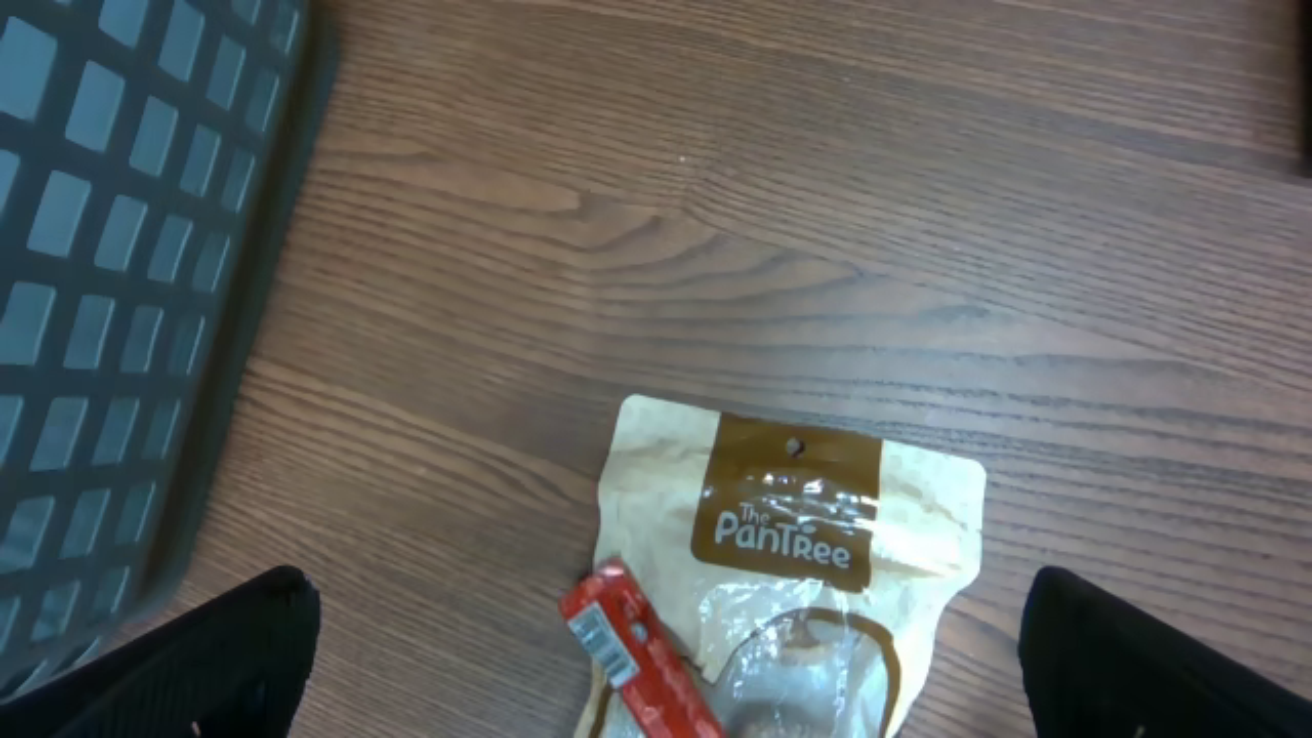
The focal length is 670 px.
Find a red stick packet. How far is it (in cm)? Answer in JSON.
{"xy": [640, 657], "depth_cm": 27.1}
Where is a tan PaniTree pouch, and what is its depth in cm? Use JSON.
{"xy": [790, 521], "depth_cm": 27.9}
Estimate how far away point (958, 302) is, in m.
0.285
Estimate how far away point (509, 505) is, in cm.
30.5
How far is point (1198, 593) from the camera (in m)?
0.261
